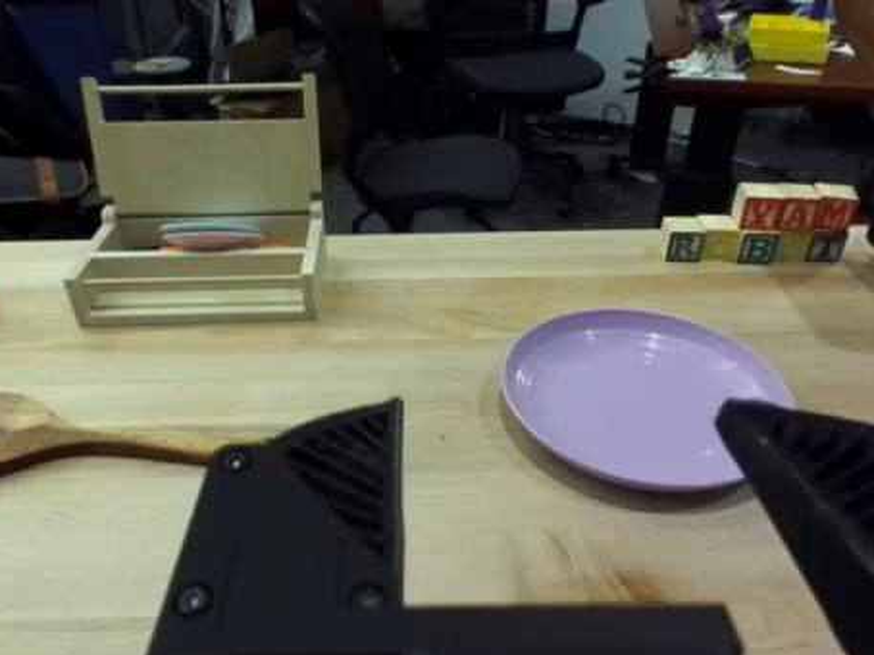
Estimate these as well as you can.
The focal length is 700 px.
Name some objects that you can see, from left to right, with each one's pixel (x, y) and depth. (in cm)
1. wooden box: [264, 174], 59.5 cm
2. black office chair: [474, 174], 189.6 cm
3. black office chair: [522, 83], 239.4 cm
4. purple plate: [628, 397], 46.0 cm
5. wooden letter block: [684, 237], 60.3 cm
6. wooden letter block: [720, 234], 60.0 cm
7. wooden letter block: [755, 247], 60.3 cm
8. wooden letter block: [759, 207], 58.6 cm
9. yellow box: [771, 37], 149.8 cm
10. wooden letter block: [794, 245], 60.3 cm
11. wooden letter block: [801, 203], 58.1 cm
12. wooden letter block: [824, 245], 60.3 cm
13. wooden letter block: [838, 207], 58.0 cm

